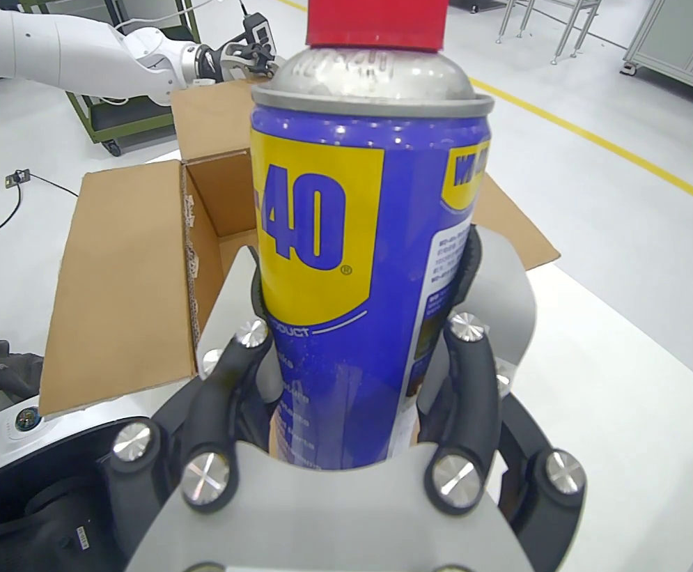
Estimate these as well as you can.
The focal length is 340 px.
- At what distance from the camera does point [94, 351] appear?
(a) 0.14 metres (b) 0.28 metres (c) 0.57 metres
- b
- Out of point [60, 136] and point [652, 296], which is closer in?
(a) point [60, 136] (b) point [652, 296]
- b
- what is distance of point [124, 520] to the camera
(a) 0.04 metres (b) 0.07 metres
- b
